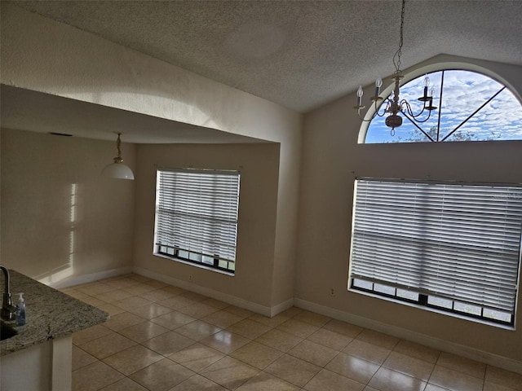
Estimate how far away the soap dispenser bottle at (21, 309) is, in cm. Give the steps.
Edge pixels: (21, 292), (20, 326)
Actual size ≈ 19.7 cm
Size in pixels = sqrt((21 - 20)^2 + (326 - 292)^2) = 34 px
Focal length ≈ 340 px
Depth = focal length * actual size / size in pixels = 340 * 19.7 / 34 = 197.0 cm
